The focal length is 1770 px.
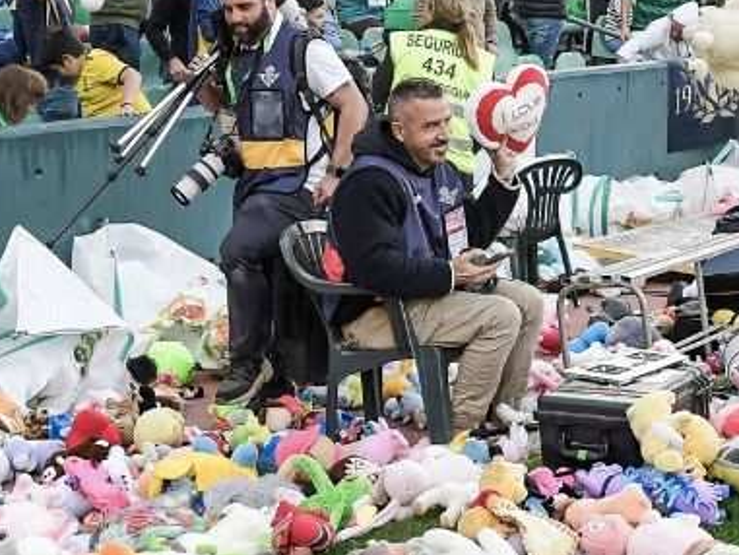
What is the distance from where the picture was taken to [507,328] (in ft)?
22.1

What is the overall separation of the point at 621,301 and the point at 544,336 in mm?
714

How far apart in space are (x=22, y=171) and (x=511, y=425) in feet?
10.5

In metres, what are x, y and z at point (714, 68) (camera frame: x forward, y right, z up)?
(12.22, 2.38, 1.43)

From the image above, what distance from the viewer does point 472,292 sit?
6.79 metres

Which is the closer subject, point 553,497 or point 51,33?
point 553,497

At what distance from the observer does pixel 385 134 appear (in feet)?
21.6

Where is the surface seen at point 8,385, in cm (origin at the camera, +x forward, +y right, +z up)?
(783, -159, -48)

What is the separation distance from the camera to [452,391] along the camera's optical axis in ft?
22.5

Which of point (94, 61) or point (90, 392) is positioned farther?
point (94, 61)

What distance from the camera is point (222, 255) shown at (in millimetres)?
7691

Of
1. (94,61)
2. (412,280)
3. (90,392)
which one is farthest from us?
(94,61)

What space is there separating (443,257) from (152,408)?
5.66 feet

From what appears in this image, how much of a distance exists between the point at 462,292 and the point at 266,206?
124 cm

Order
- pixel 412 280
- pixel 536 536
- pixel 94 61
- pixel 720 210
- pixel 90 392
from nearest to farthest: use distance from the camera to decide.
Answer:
pixel 536 536 < pixel 412 280 < pixel 90 392 < pixel 94 61 < pixel 720 210

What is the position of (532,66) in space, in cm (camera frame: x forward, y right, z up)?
(835, 77, 98)

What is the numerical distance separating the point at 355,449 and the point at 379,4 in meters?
8.66

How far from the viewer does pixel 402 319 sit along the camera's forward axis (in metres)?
6.72

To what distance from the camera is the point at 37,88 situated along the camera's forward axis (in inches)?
366

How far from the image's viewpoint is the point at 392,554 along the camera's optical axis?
17.8 ft

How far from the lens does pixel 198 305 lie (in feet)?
28.9

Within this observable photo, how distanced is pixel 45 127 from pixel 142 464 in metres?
2.59

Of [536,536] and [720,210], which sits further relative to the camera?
[720,210]
